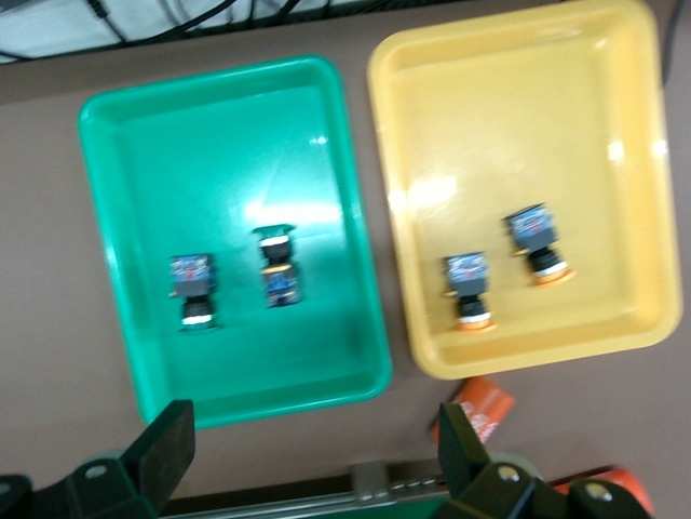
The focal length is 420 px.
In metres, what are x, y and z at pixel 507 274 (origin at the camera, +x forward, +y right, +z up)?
(0.431, 0.165, -0.013)

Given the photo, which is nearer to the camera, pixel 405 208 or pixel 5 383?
pixel 405 208

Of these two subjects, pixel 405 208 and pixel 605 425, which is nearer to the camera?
pixel 405 208

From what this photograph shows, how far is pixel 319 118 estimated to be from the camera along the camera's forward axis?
1.371 ft

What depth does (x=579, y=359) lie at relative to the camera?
1.428 ft

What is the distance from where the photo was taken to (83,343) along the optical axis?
43.2 cm

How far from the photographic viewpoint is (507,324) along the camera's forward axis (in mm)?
436

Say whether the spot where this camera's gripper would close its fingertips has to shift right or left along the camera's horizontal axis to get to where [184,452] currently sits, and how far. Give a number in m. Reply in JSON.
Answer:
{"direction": "left", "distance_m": 0.045}

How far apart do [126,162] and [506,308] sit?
1.369 ft

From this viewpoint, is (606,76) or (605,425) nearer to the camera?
(606,76)

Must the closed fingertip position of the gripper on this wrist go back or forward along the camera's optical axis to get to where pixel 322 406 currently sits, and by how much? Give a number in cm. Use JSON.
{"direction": "forward", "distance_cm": 25.3}

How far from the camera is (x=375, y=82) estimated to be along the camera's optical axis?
15.28 inches

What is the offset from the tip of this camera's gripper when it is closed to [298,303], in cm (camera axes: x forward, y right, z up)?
(26.8, -4.0, 1.7)

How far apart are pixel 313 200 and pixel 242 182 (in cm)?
7.4

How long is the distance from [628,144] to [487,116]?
14.3 cm

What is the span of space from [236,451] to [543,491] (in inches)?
15.91

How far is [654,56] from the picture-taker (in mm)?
383

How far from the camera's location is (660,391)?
43.7 cm

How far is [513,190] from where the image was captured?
0.423 metres

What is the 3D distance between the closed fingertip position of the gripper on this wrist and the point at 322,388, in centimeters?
27.4

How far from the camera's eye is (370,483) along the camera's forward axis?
404mm

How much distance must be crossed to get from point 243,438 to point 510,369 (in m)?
0.284

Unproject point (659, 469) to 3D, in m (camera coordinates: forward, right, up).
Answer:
(0.441, 0.331, -0.222)

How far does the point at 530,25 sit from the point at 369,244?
25.5cm

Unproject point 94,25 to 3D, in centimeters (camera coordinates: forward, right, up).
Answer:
(39.7, -24.3, 22.6)
